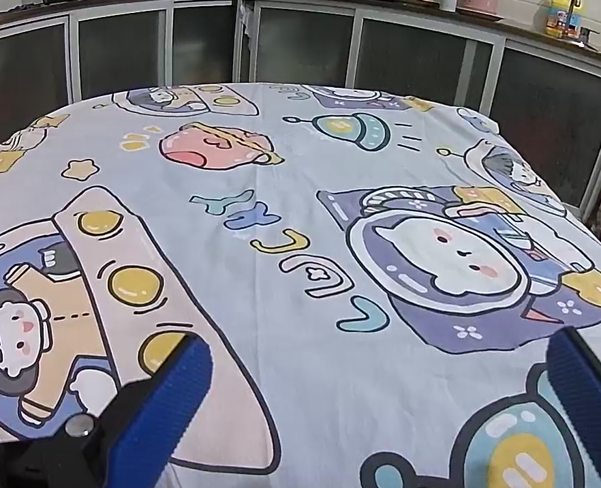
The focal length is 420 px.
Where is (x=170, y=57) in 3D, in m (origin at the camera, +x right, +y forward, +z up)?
(-0.604, 1.665, 0.799)

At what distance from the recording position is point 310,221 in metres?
0.409

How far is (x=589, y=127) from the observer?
113.9 centimetres

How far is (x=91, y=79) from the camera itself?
1431mm

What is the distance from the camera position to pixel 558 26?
1.375 meters

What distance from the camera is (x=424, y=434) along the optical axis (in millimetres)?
211

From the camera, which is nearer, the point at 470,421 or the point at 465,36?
the point at 470,421

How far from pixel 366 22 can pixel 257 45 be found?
1.977 ft

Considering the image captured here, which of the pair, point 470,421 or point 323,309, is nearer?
point 470,421

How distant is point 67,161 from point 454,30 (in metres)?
1.323

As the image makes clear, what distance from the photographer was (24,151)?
48.7 centimetres

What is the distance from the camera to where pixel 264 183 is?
47.2 cm

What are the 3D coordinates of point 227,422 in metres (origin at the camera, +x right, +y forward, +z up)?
(-0.043, 0.216, -0.098)

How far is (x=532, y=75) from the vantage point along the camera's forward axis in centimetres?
118.8

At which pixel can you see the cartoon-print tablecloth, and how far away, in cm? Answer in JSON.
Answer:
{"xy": [277, 192], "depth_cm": 45.4}

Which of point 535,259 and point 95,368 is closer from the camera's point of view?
point 95,368

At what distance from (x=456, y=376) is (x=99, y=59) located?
1686mm

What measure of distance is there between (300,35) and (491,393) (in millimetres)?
1791
